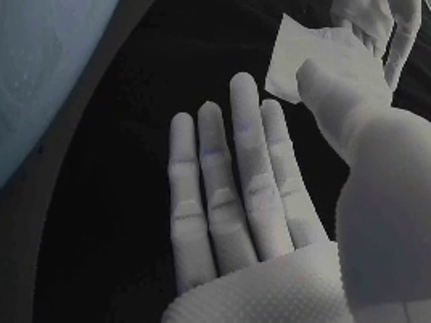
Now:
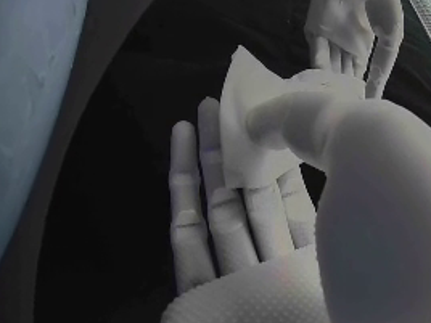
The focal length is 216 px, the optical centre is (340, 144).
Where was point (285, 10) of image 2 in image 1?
out of view
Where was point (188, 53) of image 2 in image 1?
[205, 34]
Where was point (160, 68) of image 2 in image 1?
[176, 46]
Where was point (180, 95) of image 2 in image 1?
[196, 74]
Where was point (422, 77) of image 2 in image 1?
out of view
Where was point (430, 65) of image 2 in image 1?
out of view
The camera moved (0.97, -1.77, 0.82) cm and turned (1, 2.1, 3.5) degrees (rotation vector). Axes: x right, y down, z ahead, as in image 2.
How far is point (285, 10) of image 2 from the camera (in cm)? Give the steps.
In image 1: out of view, so can't triangulate
Depth by eye ≈ 104.2 cm
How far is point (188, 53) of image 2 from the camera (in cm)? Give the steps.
In image 1: (205, 34)
Lens distortion: too large to triangulate
Depth by eye ≈ 66.0 cm
